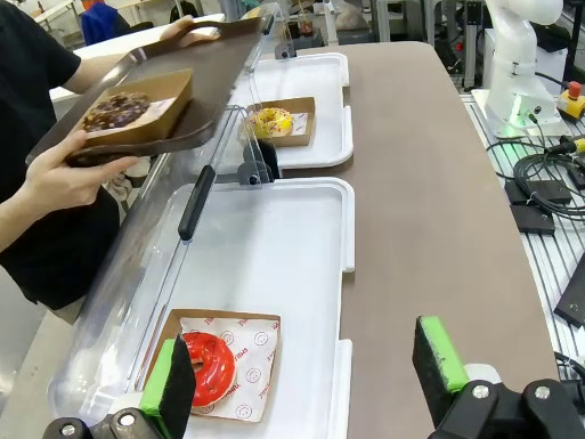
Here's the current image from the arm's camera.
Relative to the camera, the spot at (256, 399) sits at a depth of 15.8 inches.
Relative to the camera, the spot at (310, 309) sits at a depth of 19.3 inches.
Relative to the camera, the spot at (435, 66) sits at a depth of 37.8 inches.
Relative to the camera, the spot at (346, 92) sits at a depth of 34.1 inches.
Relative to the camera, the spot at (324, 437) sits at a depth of 15.0 inches.
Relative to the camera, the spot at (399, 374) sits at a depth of 17.0 inches.
